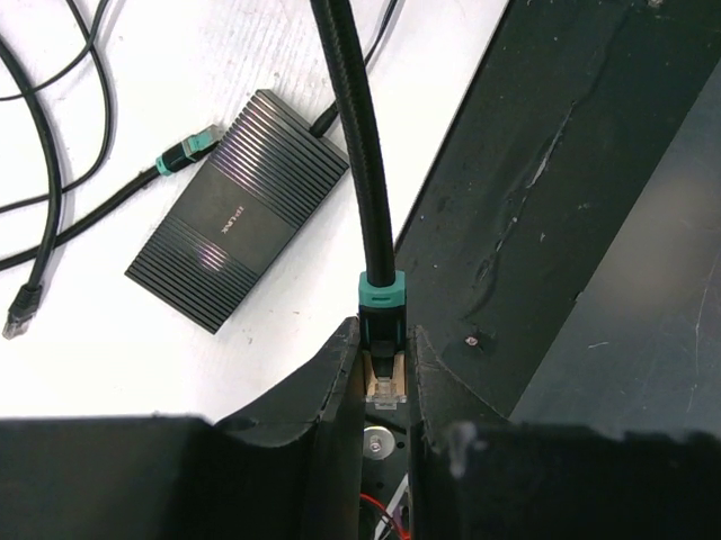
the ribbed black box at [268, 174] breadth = 6.4cm
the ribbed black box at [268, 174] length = 13.9cm
